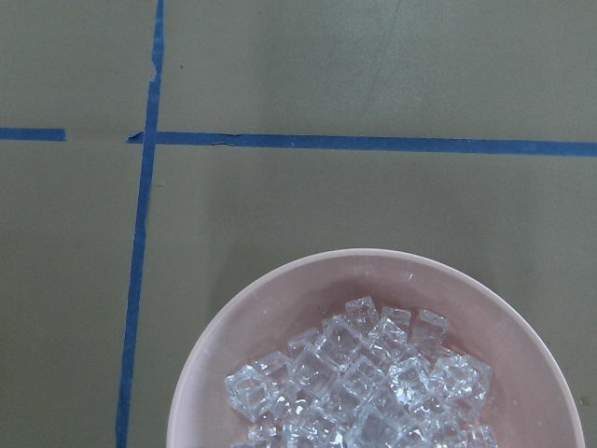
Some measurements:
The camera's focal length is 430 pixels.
the ice at (x=361, y=313) depth value:
28.5 cm
breadth of the ice at (x=361, y=313):
2.0 cm
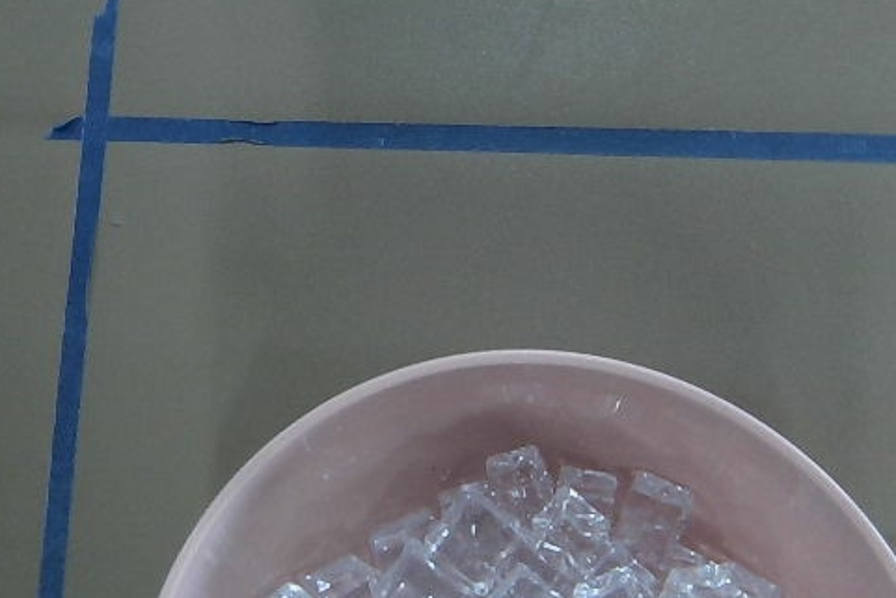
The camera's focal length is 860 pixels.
the ice at (x=518, y=479) depth value:
28.4 cm
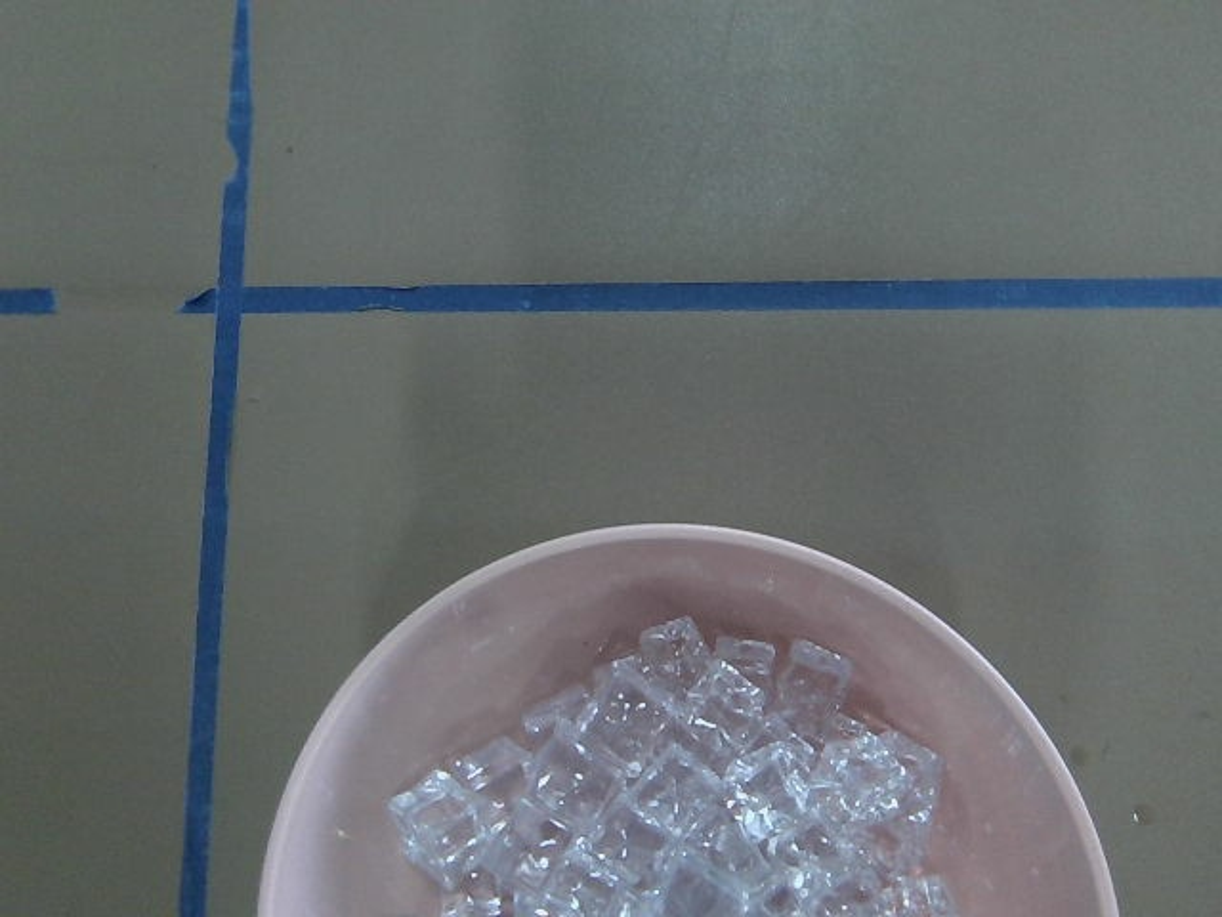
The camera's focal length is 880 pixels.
the ice at (x=812, y=682) depth value:
26.9 cm
